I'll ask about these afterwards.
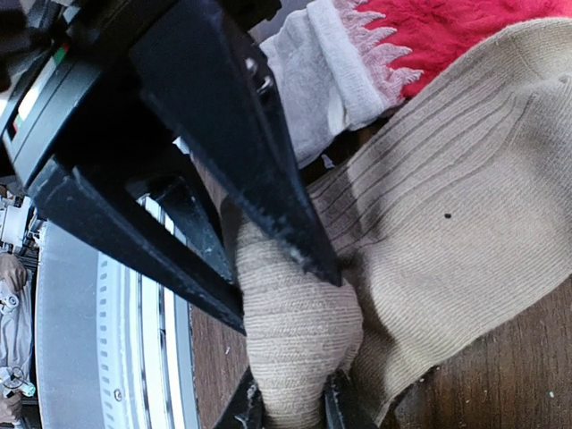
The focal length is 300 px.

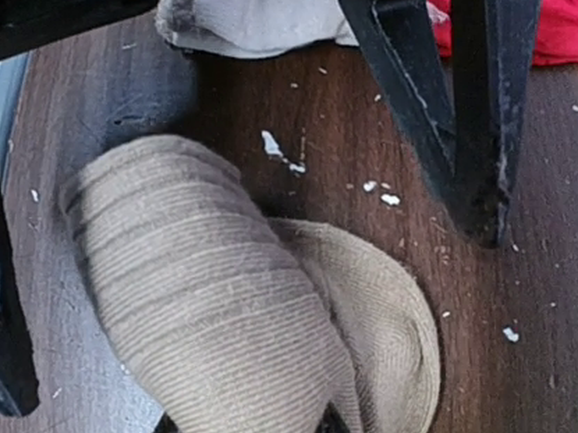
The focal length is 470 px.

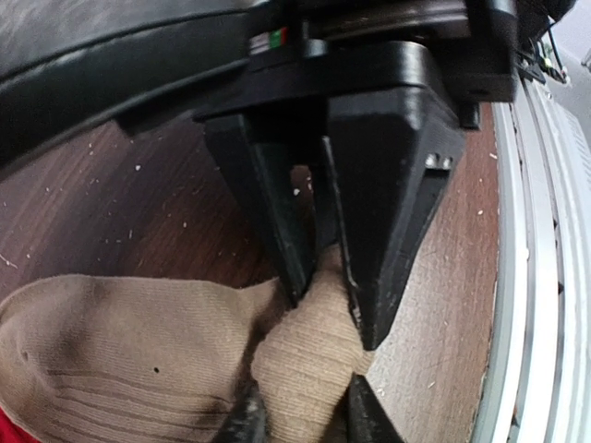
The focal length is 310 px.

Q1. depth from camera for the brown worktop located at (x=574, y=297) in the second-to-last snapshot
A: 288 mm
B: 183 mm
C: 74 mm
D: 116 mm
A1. D

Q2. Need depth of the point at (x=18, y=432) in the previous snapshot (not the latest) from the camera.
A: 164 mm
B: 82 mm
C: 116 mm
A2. C

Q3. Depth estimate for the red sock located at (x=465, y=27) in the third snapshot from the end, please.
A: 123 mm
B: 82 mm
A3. B

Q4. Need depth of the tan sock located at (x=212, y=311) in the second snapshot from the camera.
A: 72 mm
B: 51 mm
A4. A

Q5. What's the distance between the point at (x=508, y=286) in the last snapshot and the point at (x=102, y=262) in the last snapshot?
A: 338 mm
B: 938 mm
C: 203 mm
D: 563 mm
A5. C

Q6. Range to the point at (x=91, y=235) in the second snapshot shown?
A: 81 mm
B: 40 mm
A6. A

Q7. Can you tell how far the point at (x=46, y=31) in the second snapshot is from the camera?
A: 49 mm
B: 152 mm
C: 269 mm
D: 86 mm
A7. D

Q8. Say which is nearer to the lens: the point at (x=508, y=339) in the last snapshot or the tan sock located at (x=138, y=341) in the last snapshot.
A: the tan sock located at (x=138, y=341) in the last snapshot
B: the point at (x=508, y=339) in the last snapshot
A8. A

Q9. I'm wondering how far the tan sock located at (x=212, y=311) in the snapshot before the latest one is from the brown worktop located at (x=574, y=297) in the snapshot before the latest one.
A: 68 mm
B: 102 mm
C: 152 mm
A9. B

